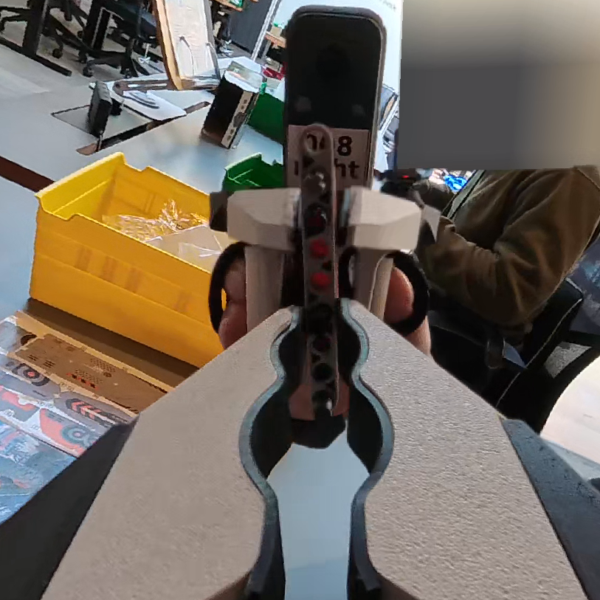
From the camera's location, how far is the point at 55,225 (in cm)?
52.7

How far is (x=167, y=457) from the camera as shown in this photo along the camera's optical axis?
8.8 centimetres

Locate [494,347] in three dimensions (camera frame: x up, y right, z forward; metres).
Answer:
(-0.098, 0.376, 1.117)

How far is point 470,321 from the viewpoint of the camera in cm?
117.0

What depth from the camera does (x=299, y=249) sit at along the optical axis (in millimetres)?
152

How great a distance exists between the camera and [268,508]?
7.8cm

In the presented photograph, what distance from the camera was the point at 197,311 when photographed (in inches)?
21.78

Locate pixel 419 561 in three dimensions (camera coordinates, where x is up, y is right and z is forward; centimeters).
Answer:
(-3.2, 1.5, 6.9)

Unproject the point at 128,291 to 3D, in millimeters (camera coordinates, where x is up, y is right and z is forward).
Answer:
(4, -154, 552)

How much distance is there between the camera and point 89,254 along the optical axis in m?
0.539

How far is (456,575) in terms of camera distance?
67 mm

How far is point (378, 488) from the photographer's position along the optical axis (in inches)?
3.17
